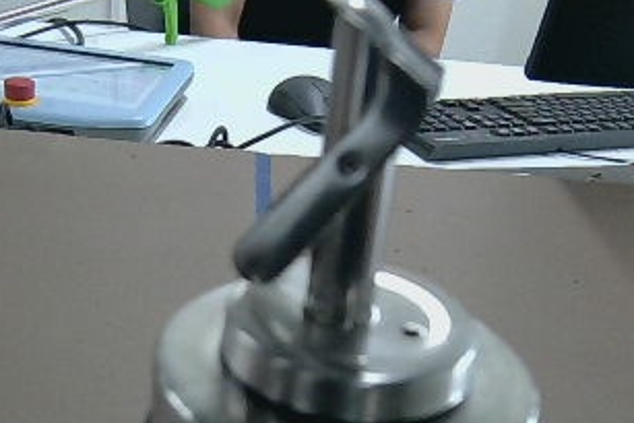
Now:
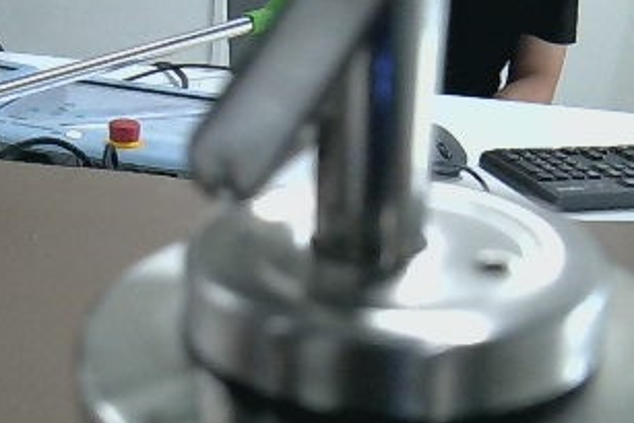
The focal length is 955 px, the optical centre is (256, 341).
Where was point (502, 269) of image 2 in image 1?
moved
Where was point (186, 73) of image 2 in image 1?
[82, 29]
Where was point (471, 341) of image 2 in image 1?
moved
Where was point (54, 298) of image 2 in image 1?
out of view
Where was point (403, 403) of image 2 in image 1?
moved
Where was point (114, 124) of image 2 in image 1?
[9, 83]
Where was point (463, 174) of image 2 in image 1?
hidden
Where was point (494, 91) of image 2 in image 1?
hidden
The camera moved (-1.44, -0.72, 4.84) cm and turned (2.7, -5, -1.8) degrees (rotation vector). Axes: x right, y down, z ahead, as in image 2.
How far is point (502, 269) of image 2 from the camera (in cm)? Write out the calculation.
Match in image 1: it moved, so can't triangulate
Depth by eye ≈ 20.9 cm
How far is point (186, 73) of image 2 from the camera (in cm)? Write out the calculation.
Match in image 1: (82, 29)
Lens distortion: small
With the camera's turn undone = (82, 29) rotated by (-2.7, 5, 1.8) degrees = (178, 77)
Parallax in x = 178 − 186 = -8 px, too small to triangulate
Depth by eye ≈ 118.5 cm
